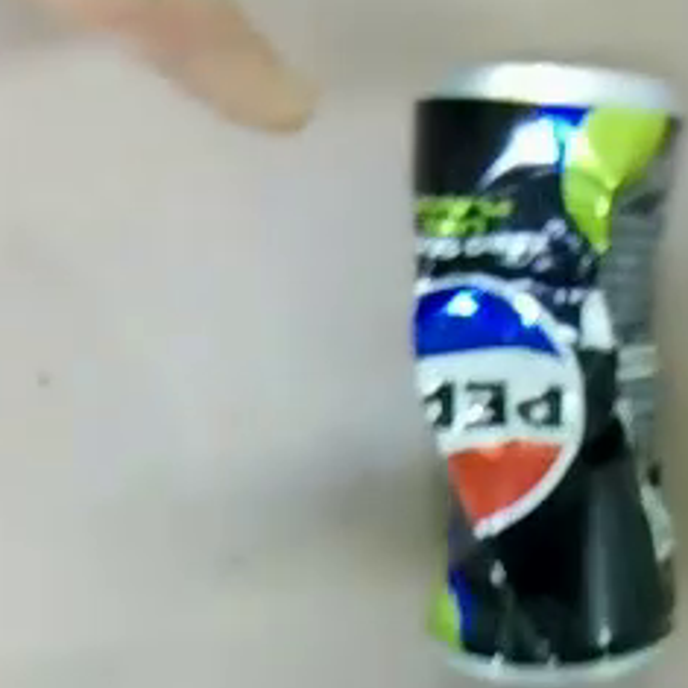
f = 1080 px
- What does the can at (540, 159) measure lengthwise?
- The span of the can at (540, 159) along its longest direction is 0.109 meters.
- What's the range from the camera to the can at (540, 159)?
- The camera sees the can at (540, 159) at a depth of 0.173 meters.
